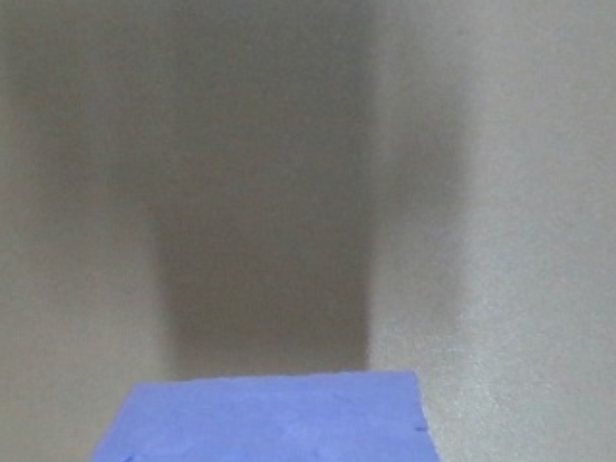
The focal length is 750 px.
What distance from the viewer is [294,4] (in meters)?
0.23

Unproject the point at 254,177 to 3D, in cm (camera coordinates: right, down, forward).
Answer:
(-1.7, -1.7, 24.0)

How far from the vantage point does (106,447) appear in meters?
0.13

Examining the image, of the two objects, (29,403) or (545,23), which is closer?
(545,23)

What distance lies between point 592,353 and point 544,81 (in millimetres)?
89

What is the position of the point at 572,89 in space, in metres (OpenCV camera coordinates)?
(0.083, -0.044, 0.232)

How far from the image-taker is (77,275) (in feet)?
0.81

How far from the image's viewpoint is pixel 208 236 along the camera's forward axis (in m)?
0.24

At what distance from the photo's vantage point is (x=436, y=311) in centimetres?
24.0

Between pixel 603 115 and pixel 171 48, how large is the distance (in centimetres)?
13.8

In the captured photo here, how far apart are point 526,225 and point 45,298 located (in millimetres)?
160

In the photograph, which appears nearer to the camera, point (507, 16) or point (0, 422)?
point (507, 16)

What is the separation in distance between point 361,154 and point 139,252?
0.260ft

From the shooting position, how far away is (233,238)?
242 mm

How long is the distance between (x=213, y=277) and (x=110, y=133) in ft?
0.19

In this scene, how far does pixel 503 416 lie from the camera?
24.2cm

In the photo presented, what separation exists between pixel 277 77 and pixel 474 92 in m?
0.06

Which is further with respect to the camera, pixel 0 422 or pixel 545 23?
pixel 0 422

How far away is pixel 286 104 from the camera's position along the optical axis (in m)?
0.24

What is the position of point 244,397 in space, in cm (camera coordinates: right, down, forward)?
(-1.3, 3.5, 15.5)

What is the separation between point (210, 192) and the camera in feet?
0.79
